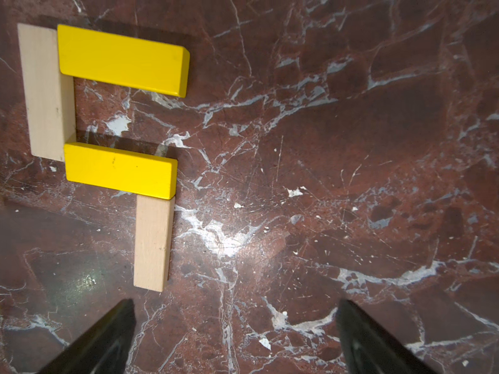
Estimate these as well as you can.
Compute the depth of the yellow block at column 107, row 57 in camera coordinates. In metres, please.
0.149
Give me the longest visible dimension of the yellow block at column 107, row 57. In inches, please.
3.7
